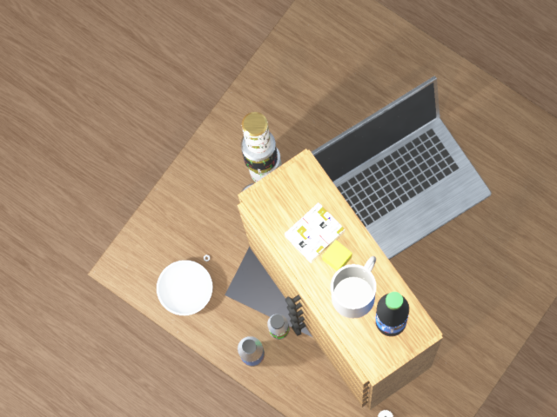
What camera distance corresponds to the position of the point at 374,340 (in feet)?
9.473

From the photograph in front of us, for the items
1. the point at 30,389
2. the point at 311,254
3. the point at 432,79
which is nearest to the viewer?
the point at 311,254

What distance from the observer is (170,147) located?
4208mm

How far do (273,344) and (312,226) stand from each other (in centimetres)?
49.5

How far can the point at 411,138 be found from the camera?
3.412 metres

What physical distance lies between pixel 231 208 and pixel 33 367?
0.972 meters

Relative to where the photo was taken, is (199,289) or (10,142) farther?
(10,142)

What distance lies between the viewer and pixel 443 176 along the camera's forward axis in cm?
338.6

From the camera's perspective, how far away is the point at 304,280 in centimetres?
292.1

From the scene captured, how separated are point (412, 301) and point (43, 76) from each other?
1.744 meters

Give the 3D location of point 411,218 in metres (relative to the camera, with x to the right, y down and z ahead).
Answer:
(0.295, 0.022, 3.368)

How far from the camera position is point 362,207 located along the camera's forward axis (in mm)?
3378

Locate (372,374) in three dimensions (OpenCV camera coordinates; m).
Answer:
(0.178, 0.316, 2.872)

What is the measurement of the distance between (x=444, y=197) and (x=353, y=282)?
0.543 metres

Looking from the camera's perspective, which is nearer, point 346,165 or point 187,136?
point 346,165

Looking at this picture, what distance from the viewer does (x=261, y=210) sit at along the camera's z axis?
116.45 inches

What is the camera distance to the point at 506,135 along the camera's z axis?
341.6 cm
